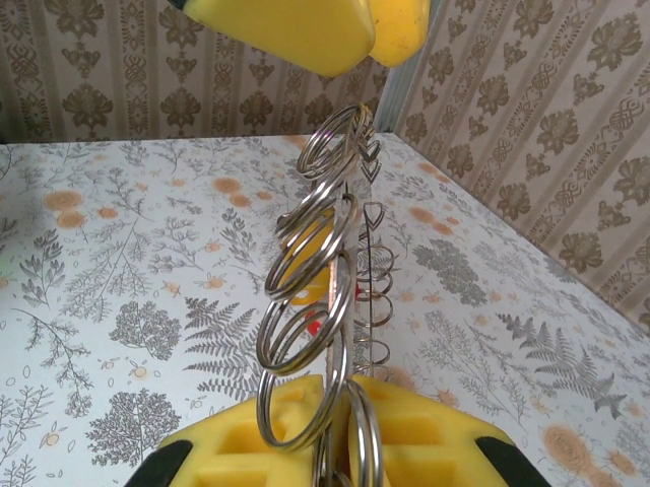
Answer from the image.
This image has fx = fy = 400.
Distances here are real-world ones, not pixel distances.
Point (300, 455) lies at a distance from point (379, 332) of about 38.0 cm.
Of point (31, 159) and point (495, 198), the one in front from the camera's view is point (31, 159).
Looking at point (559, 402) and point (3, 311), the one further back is point (559, 402).
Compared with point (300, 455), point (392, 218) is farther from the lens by 55.1 cm.
